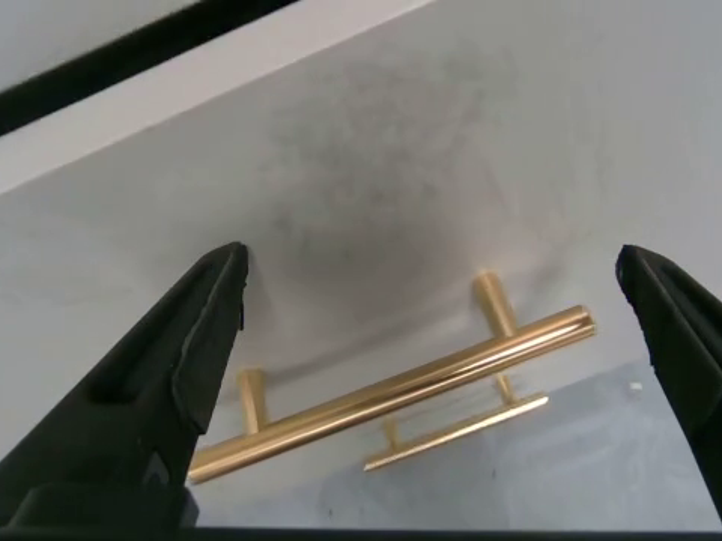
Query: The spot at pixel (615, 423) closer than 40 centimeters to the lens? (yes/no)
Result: No
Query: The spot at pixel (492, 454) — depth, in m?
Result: 0.554 meters
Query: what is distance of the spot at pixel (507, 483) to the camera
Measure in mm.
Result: 536 millimeters
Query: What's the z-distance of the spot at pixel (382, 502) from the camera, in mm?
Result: 582 millimeters
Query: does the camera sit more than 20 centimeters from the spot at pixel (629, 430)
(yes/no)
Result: Yes
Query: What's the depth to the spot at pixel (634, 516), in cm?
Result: 47.9 centimeters
